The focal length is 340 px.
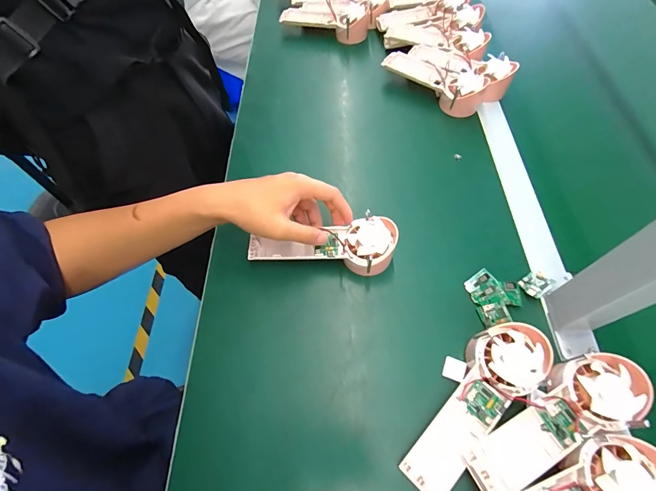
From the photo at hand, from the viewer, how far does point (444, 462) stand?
0.977 feet

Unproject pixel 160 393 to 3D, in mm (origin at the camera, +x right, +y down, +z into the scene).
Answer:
(-231, 204, 462)

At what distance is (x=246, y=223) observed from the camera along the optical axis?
354 mm

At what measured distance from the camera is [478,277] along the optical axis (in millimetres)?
392

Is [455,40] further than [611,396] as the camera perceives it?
Yes

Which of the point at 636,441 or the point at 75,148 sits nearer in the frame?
the point at 636,441

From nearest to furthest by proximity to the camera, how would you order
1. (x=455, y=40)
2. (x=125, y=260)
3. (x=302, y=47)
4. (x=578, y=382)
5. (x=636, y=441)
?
(x=636, y=441), (x=578, y=382), (x=125, y=260), (x=455, y=40), (x=302, y=47)

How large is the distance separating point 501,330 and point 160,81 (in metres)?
0.483

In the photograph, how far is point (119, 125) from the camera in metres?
0.377

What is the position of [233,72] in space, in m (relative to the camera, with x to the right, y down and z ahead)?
(-0.333, -0.611, 1.181)

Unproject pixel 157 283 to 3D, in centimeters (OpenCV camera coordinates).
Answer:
(-63.9, 14.4, 125.4)

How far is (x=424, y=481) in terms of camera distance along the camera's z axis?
0.294 m

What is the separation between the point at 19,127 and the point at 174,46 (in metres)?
0.198

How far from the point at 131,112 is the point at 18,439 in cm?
32.5

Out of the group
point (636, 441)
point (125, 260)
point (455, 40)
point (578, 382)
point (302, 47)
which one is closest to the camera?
point (636, 441)

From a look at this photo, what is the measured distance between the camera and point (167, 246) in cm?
37.5

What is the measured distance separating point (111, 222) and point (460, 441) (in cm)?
39.9

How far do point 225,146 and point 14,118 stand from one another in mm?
249

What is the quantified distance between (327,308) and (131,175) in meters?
0.296

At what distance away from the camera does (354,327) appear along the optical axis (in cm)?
42.1

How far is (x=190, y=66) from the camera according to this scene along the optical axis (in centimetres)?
48.2

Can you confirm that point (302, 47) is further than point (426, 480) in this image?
Yes

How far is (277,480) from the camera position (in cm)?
43.4
